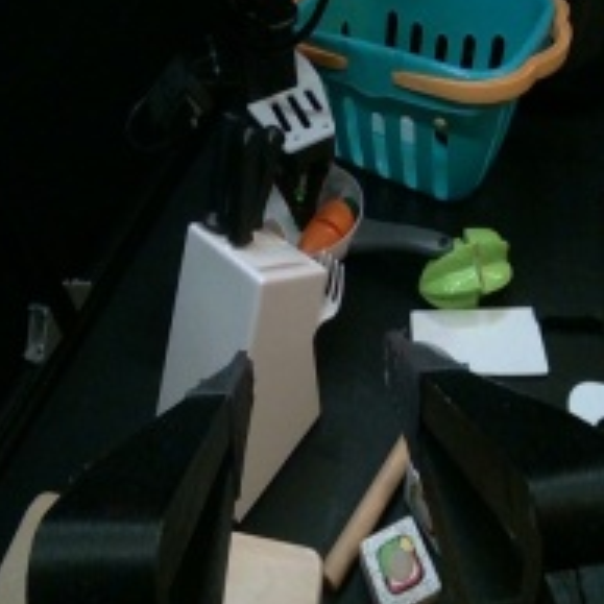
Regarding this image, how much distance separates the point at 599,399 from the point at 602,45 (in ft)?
1.15

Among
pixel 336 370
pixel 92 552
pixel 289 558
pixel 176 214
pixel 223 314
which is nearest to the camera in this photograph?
pixel 92 552

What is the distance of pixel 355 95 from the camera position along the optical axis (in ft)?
1.27

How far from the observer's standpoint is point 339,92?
395 mm

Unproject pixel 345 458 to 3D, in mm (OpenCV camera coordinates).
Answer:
(29, 77, 322)

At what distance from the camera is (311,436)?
33.3 centimetres

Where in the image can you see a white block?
(248, 339)

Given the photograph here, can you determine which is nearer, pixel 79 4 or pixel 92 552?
pixel 92 552

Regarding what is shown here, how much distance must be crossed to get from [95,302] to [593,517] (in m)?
0.41

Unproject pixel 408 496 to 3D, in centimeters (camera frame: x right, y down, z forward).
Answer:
(6.4, 8.8, 29.5)

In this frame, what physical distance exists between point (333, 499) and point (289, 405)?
5.4 centimetres

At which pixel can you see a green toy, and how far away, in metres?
(467,270), 0.361 metres

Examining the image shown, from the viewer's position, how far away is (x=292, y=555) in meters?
0.18

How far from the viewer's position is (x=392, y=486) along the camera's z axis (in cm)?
29.4

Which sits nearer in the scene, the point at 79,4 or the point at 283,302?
the point at 283,302

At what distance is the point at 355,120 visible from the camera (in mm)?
405

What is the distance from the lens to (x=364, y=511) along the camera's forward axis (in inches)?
11.21

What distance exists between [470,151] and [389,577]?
0.26 m

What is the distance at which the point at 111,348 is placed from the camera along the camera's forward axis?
39.7 cm
